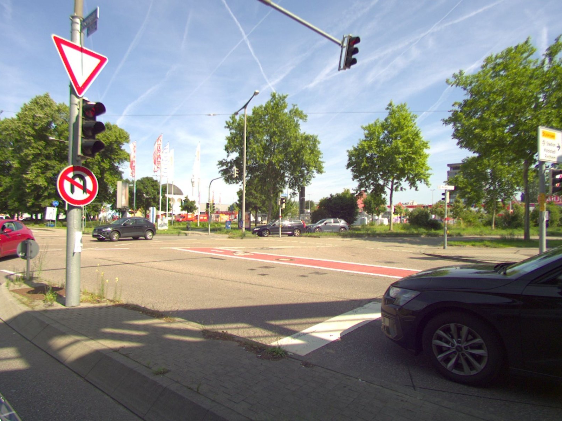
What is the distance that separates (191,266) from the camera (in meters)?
11.0

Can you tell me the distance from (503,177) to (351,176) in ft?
67.6

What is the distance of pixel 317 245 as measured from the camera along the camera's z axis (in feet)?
71.9

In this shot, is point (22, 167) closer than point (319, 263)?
No

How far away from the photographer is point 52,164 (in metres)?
56.2

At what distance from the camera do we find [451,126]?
1063 inches

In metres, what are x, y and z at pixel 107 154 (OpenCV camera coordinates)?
(-30.46, -9.57, 59.53)

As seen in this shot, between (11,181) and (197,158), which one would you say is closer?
(197,158)

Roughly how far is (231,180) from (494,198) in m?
33.5

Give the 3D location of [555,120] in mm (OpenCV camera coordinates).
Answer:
(14036, -4498, 18929)

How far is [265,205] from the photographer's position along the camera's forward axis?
45.0 meters

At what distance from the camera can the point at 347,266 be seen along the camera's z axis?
38.7 feet

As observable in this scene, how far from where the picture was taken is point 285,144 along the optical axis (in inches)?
1370

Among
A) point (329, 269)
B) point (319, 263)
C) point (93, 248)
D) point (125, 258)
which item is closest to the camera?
point (329, 269)

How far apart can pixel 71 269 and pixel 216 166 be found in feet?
89.9

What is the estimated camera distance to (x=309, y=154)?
36509 millimetres

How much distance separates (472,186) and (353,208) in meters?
14.5

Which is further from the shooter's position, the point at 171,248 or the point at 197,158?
the point at 197,158

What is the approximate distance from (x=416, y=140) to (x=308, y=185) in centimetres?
1201

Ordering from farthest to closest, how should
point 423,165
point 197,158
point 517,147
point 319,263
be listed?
point 197,158 > point 423,165 > point 517,147 > point 319,263

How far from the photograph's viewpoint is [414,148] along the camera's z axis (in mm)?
39525

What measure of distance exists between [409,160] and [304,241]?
70.4ft

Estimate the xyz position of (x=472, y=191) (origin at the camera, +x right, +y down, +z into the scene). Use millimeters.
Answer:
(23651, -2295, 45067)
